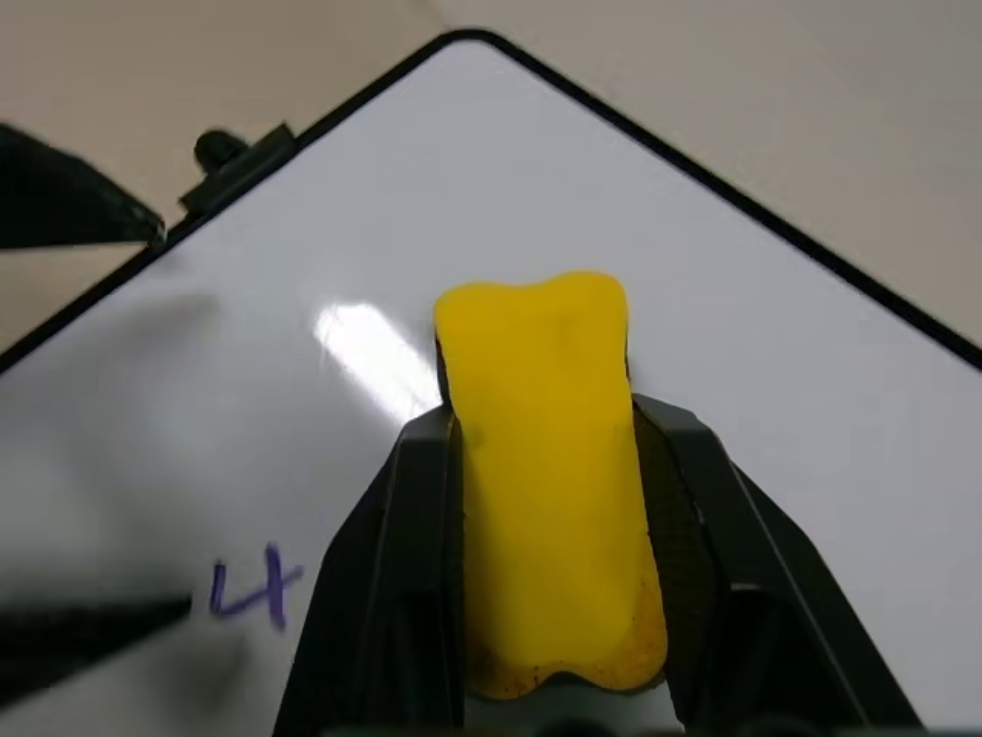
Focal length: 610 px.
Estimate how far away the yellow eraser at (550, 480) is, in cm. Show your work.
True span ≈ 6.1 cm
Opposite edges: (531, 284), (570, 672)
Span in the image = sqrt((570 - 531)^2 + (672 - 284)^2) = 390 px
Distance from the camera = focal length * true span / span in the image = 610 * 6.1 / 390 = 9.5 cm
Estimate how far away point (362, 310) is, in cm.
13.0
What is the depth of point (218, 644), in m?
0.105
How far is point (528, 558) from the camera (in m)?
0.086
